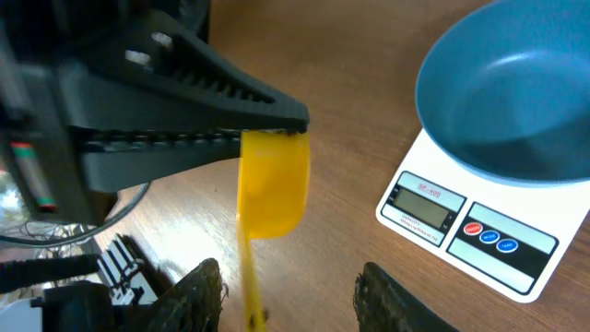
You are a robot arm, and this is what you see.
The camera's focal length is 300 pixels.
> gripper-frame offset to the yellow scoop near (273,181)?
left 0.7cm / up 1.8cm / forward 3.0cm
> Would moving the gripper 8cm in its pointing direction leave it still before the scale near (499,225)?
A) No
B) Yes
B
> Can you tell me the distance from the gripper's fingers to the display near (430,213)?
A) 25.2cm
B) 13.3cm
C) 7.1cm
A
> Relative to my gripper, is the scale near (499,225) on the left or the right?
A) left
B) right
B
